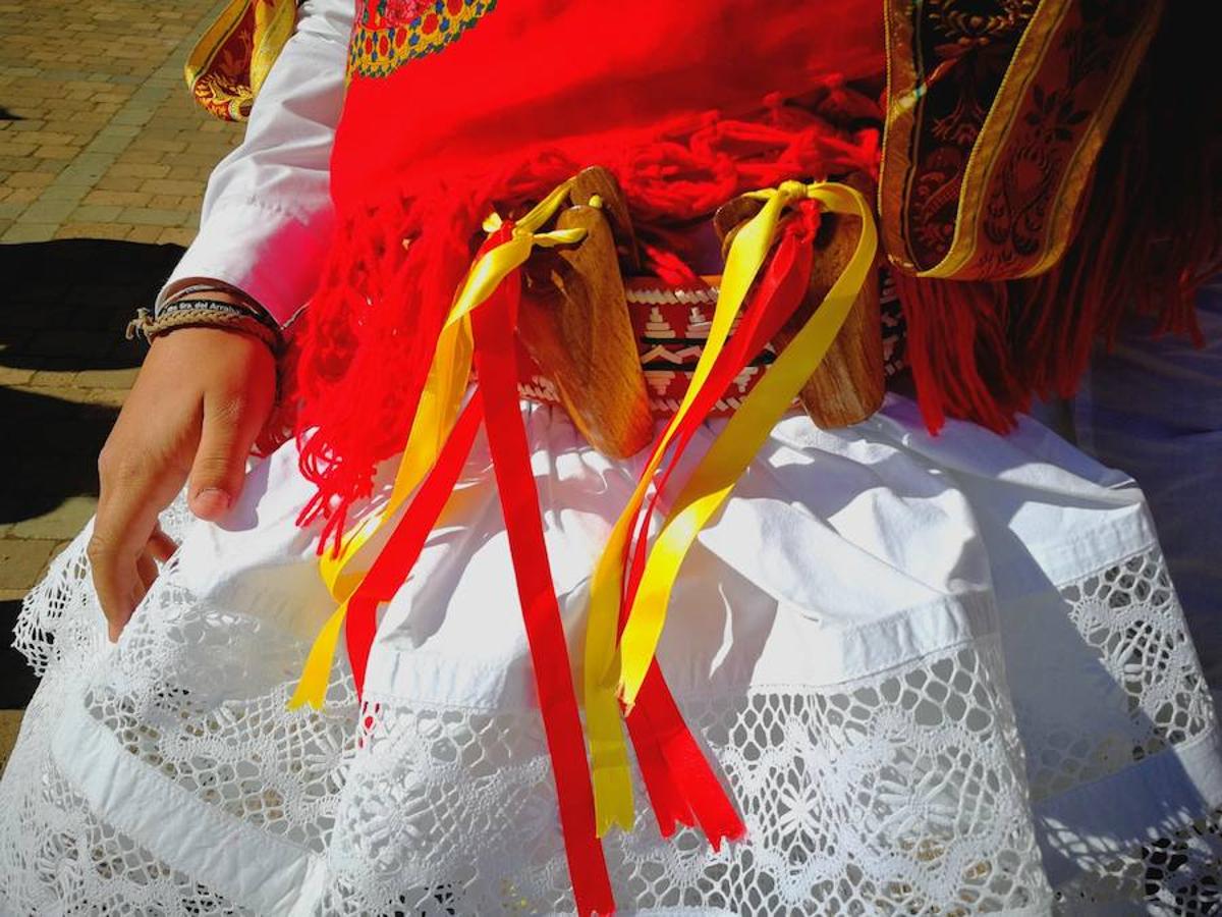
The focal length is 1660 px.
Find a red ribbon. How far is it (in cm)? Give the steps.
Position in the image: (654, 699)
Edges: (664, 837), (800, 206)
Size in the image = √((800 - 664)² + (837 - 206)²) = 645 px
Real size ≈ 27.8 cm
Depth = focal length × real size / size in the image = 1660 × 27.8 / 645 = 71.5 cm
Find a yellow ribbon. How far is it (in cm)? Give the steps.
Position in the image: (618, 538)
Edges: (599, 831), (765, 191)
Size in the image = √((765 - 599)² + (831 - 191)²) = 661 px
Real size ≈ 28.5 cm
Depth = focal length × real size / size in the image = 1660 × 28.5 / 661 = 71.6 cm
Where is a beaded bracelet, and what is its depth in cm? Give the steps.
Position in the image: (206, 319)
Edges: (133, 318), (279, 326)
Size in the image = √((279 - 133)² + (326 - 318)²) = 146 px
Real size ≈ 7.7 cm
Depth = focal length × real size / size in the image = 1660 × 7.7 / 146 = 87.5 cm
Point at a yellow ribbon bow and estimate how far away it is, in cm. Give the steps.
Position in the image: (707, 481)
Edges: (599, 832), (829, 187)
Size in the image = √((829 - 599)² + (832 - 187)²) = 685 px
Real size ≈ 29.6 cm
Depth = focal length × real size / size in the image = 1660 × 29.6 / 685 = 71.7 cm
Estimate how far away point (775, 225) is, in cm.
70.8
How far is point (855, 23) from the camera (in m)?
0.715
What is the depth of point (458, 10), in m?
0.778
